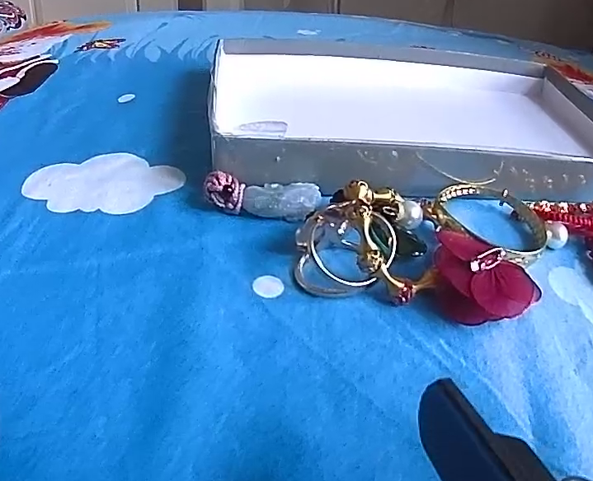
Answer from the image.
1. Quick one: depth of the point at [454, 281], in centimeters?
around 18.5 centimeters
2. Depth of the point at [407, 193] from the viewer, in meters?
around 0.258 meters
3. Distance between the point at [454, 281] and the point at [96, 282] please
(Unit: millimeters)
around 141 millimeters
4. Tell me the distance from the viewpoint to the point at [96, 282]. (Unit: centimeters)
around 19.5 centimeters
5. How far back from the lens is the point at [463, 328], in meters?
around 0.191 meters
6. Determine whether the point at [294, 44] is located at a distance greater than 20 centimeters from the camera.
yes
